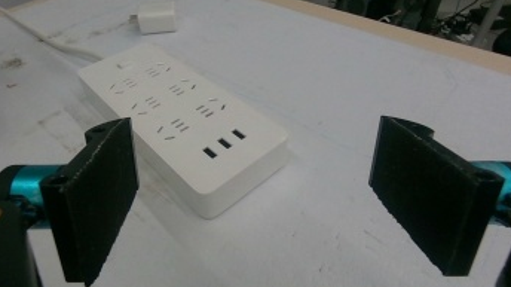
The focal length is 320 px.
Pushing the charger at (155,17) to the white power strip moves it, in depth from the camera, closer
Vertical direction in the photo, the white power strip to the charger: up.
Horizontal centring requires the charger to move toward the right.
